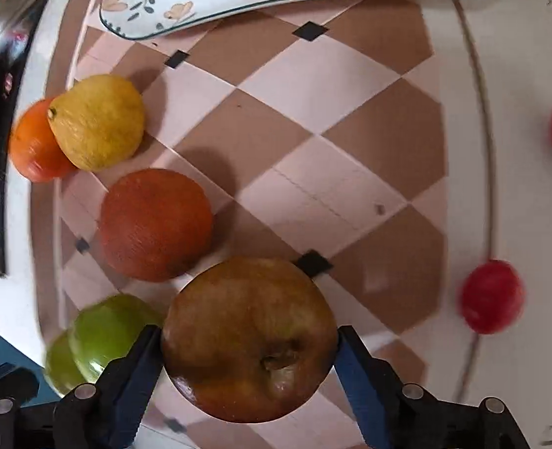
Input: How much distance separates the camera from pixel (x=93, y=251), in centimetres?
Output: About 18.8 cm.
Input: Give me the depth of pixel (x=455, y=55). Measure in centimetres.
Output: About 11.5 cm.
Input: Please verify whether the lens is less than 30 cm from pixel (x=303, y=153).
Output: Yep.
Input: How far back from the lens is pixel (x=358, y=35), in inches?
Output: About 5.1 in.
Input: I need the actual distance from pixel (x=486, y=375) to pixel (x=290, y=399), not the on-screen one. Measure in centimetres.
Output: About 10.7 cm.
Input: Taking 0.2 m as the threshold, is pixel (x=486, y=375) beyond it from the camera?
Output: Nope.
